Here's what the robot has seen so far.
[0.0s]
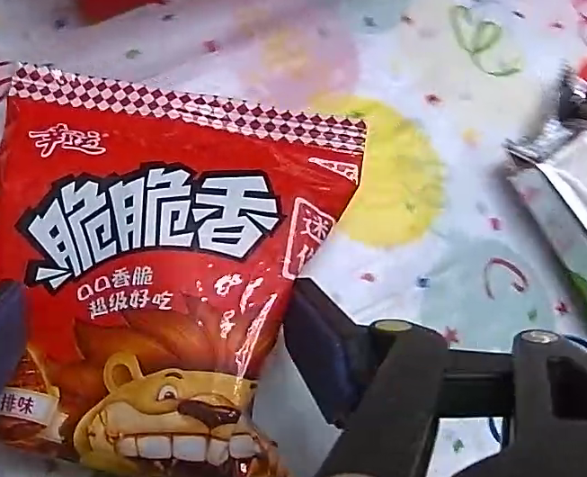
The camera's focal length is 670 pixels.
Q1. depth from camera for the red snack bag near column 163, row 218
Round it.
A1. About 15 cm.

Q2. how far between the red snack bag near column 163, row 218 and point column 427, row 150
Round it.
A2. About 9 cm.

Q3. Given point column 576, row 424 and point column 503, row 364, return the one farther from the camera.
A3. Point column 503, row 364.

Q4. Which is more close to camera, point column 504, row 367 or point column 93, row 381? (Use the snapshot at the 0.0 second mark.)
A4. Point column 504, row 367.

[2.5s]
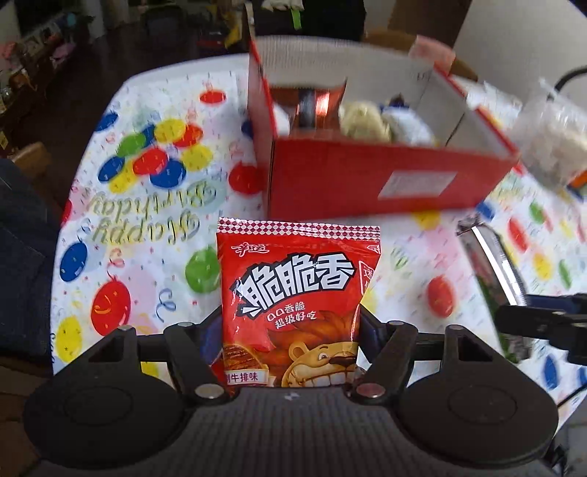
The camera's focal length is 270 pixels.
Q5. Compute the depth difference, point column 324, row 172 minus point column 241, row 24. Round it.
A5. About -125 cm.

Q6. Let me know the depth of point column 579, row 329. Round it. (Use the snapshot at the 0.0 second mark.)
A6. About 20 cm.

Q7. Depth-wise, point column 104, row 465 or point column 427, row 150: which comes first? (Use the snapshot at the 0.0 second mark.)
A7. Point column 104, row 465.

